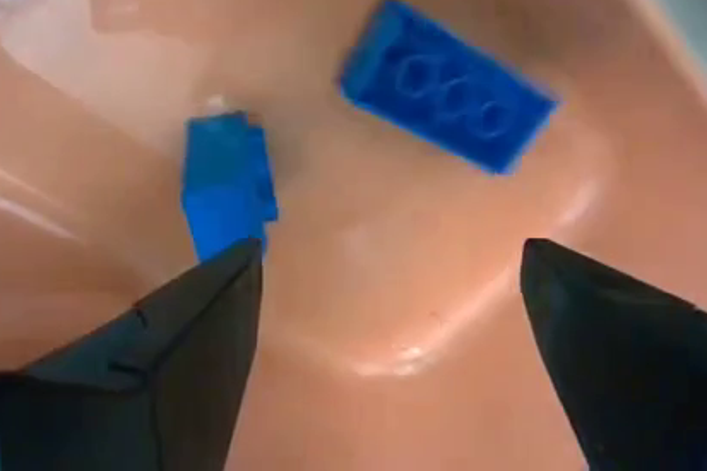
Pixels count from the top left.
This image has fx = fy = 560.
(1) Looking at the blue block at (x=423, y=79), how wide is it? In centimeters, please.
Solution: The true width of the blue block at (x=423, y=79) is 3.1 cm.
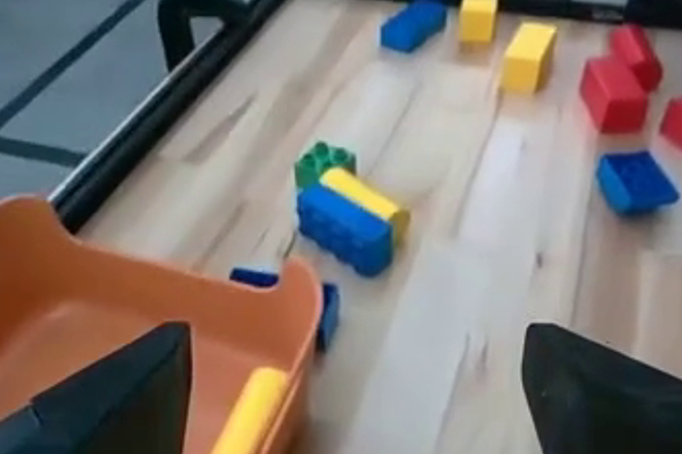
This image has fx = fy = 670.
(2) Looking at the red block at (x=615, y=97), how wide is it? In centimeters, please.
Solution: The true width of the red block at (x=615, y=97) is 4.9 cm.
